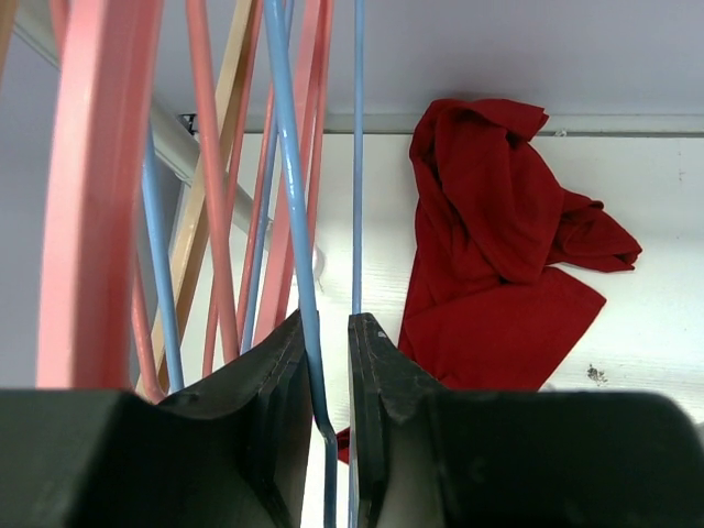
Question: How far does the camera sit from point [528, 447] in centimetres? Answer in JSON.
Answer: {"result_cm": 3.1}

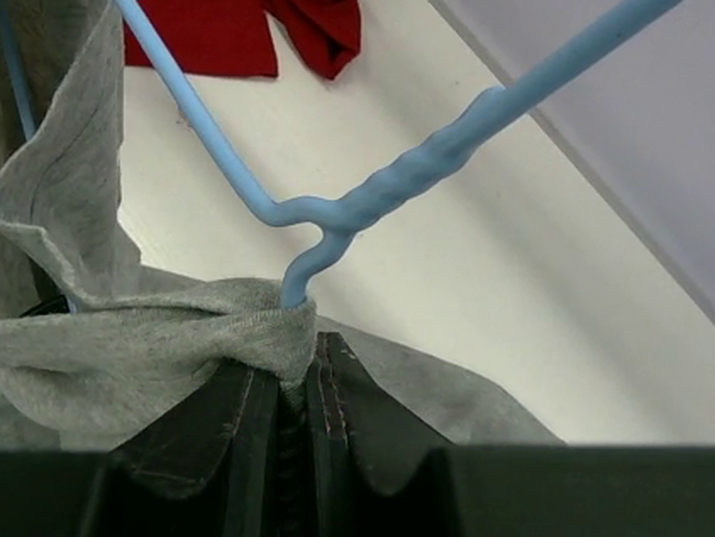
Question: How far does the camera sit from point [510, 200] in centimetres? Answer in JSON.
Answer: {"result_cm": 52.7}

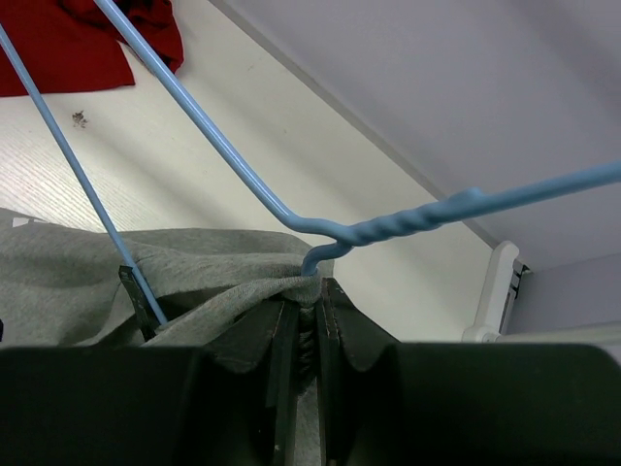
Question: How far does the camera sit from point [407, 263] in centimetres? Answer in JSON.
Answer: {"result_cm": 54.4}

